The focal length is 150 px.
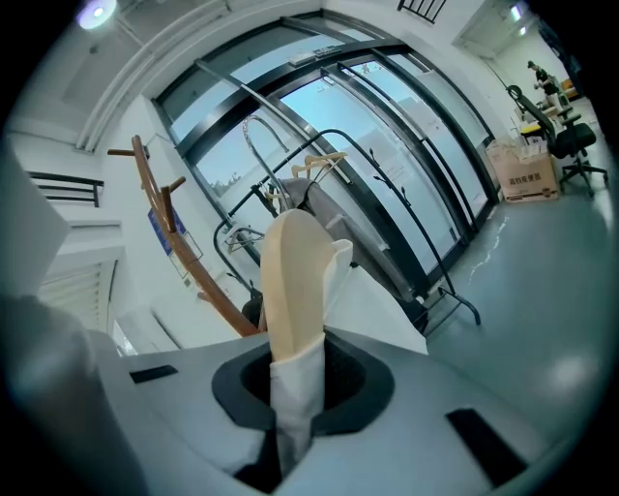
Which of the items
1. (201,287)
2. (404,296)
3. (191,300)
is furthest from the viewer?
(191,300)

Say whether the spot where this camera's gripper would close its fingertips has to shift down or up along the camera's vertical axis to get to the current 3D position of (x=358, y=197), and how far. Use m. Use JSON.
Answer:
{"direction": "up", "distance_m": 0.483}

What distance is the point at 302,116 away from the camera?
104.3cm

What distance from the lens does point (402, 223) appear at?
1130 mm

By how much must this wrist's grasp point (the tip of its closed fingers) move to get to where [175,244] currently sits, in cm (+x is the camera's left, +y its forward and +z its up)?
(25.7, 12.3, 6.6)

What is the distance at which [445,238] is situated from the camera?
3.737 ft

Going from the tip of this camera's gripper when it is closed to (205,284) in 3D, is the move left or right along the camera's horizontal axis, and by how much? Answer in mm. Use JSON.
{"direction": "left", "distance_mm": 188}

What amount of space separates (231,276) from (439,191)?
6.196ft

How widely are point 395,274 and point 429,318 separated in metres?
0.84

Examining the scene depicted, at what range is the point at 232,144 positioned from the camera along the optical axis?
1.12m

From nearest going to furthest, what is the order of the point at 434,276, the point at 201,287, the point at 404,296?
the point at 201,287 < the point at 404,296 < the point at 434,276

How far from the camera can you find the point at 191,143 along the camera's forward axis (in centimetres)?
98.6

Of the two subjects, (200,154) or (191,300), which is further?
(200,154)

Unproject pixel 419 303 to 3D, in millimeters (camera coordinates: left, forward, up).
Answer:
(-848, 942, -406)

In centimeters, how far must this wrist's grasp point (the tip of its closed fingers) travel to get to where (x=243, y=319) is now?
20.6

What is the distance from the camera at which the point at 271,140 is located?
1.11m

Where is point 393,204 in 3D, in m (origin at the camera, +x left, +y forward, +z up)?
(-0.711, 1.116, 0.393)

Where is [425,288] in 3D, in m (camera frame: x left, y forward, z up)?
(-1.105, 1.166, -0.354)

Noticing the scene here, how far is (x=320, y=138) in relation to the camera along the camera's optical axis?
105.7 cm

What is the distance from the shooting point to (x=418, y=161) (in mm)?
1051

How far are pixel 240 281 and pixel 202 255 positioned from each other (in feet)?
1.06

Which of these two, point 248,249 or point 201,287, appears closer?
point 201,287

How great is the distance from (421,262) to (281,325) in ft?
4.95

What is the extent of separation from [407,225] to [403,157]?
0.63 metres

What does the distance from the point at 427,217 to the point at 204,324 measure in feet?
6.91

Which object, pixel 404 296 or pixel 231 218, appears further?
pixel 231 218

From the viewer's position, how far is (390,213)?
3.687 ft
